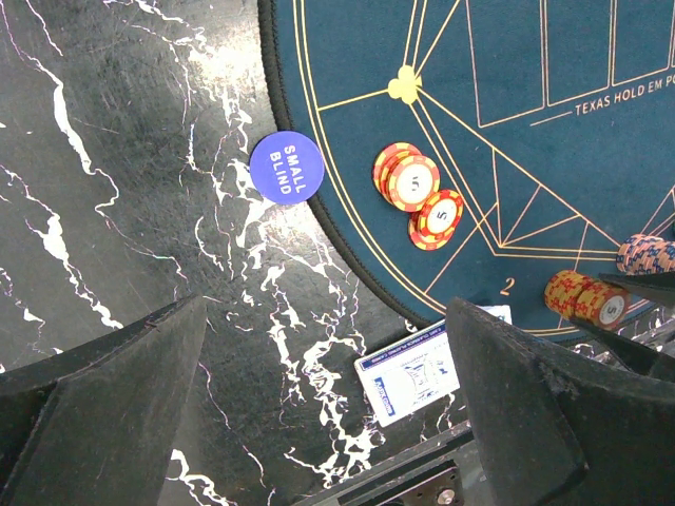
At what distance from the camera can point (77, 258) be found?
25.4 centimetres

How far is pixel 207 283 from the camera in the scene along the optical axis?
28.5 cm

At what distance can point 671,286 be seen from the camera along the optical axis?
285 mm

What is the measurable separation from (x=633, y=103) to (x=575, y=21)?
9.6cm

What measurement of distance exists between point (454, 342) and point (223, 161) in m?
0.186

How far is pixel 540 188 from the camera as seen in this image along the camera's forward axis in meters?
0.341

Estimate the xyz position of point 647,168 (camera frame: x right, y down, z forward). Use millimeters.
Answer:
(288, -80, 370)

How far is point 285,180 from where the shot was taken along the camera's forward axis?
27.0 centimetres

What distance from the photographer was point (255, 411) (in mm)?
334

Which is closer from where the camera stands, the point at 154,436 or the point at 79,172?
the point at 154,436

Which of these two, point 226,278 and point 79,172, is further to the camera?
point 226,278

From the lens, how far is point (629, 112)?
343 millimetres

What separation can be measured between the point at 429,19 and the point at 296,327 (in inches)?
9.20

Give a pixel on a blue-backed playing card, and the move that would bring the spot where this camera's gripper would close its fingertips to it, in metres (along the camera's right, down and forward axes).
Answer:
(413, 371), offset (0.072, 0.077, 0.192)

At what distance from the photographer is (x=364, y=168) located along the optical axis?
287mm

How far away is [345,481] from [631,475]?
38.1 centimetres

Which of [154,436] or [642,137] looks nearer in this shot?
[154,436]

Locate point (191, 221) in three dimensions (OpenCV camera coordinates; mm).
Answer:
(-90, -22, 268)
